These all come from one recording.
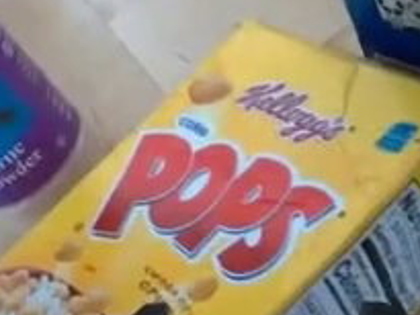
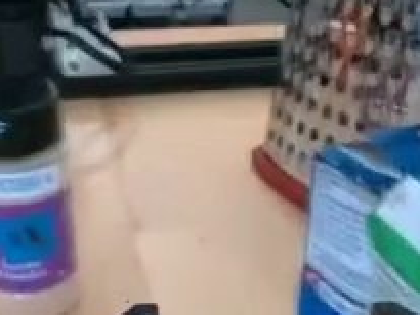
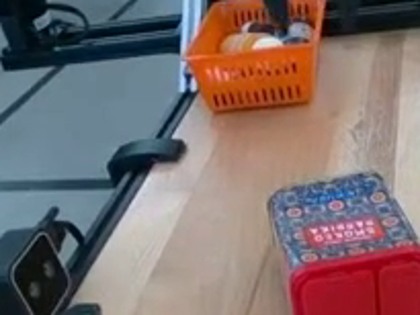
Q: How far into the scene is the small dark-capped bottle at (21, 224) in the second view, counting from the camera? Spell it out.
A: Twenty-nine centimetres.
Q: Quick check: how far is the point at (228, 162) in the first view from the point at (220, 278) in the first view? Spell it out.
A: Three centimetres.
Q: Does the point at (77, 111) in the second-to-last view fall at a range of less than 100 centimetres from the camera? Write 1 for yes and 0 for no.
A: 1
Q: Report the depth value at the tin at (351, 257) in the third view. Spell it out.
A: Thirty-one centimetres.
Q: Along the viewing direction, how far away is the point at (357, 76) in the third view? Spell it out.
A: Sixty centimetres.
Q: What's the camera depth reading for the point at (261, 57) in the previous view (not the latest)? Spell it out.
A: Sixty-one centimetres.
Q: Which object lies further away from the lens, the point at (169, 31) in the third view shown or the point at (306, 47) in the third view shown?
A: The point at (169, 31) in the third view shown.
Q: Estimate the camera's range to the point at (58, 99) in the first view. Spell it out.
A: Twenty-one centimetres.
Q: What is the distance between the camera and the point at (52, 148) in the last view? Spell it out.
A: Two hundred sixty-one centimetres.
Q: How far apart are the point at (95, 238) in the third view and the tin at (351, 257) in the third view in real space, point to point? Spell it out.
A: Twenty centimetres.
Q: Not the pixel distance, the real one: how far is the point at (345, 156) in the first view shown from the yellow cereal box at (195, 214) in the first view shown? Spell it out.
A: Three centimetres.
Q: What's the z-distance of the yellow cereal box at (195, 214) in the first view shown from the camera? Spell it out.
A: Fourteen centimetres.
